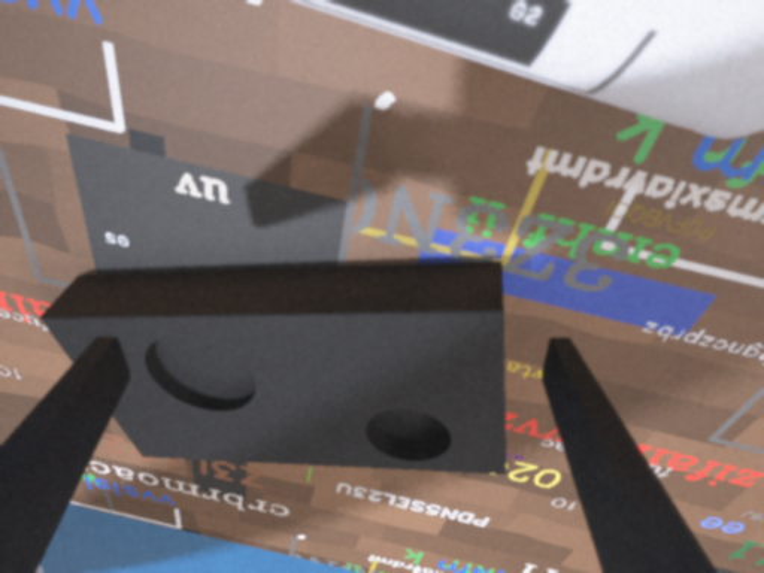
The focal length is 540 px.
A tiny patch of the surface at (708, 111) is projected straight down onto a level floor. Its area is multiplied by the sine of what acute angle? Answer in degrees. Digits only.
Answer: 43
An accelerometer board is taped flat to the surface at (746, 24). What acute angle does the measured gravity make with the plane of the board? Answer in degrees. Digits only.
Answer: 71
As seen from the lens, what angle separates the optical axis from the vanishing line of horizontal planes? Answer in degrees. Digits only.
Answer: 49
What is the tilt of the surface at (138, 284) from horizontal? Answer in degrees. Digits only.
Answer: 90
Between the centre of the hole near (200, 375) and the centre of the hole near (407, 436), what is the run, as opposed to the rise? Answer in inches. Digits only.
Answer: 3
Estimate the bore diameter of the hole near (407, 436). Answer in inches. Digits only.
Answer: 1
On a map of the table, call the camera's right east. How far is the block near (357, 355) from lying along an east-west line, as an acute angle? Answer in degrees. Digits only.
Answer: 9
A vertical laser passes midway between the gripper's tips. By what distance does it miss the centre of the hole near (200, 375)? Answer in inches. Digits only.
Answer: 3
